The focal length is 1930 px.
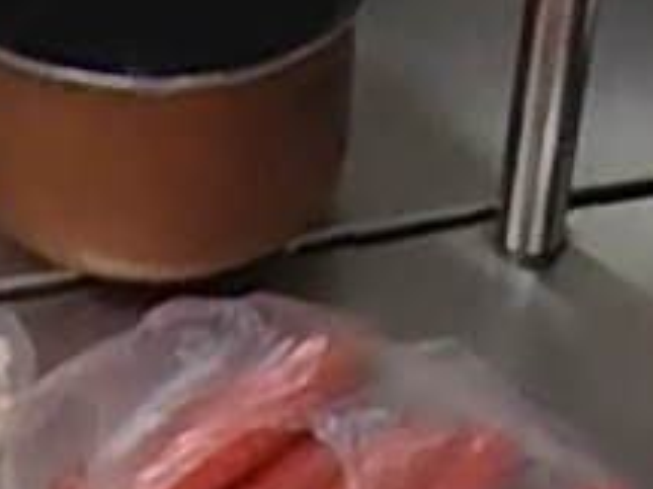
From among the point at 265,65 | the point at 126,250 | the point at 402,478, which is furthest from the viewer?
the point at 126,250

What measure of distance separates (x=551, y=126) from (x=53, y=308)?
277 millimetres

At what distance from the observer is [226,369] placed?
0.817 meters

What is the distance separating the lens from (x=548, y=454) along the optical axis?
32.85 inches

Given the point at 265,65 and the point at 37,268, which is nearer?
the point at 265,65

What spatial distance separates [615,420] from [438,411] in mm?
224

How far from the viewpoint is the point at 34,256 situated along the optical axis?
104.2cm

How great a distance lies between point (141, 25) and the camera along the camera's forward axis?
1.010m

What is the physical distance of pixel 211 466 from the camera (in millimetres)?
819

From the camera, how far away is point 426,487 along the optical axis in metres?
0.808

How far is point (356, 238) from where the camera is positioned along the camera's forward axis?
1085 millimetres

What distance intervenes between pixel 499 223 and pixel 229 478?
0.929 ft

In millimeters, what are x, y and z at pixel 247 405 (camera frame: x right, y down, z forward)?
(-33, 68, 816)

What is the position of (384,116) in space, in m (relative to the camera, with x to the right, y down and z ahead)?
(0.042, -0.095, 1.460)

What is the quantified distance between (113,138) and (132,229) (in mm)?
65

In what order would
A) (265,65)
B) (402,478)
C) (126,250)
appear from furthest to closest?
(126,250), (265,65), (402,478)

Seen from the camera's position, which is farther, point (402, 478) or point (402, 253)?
point (402, 253)

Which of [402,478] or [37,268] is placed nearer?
[402,478]

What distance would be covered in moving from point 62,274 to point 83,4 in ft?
0.473

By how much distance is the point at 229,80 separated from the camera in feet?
3.050

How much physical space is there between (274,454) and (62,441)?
11.0cm

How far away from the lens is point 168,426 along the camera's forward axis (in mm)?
817

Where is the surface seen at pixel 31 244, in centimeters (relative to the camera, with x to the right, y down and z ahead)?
(-16.0, 0.0, 103.8)
